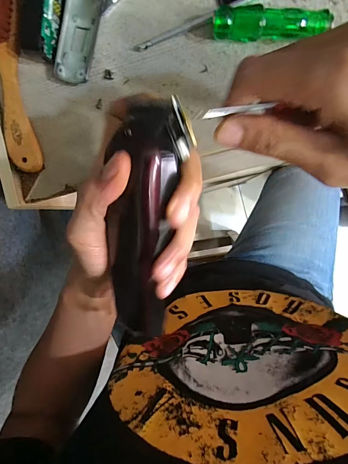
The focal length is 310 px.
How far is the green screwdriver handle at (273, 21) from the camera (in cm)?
25.7
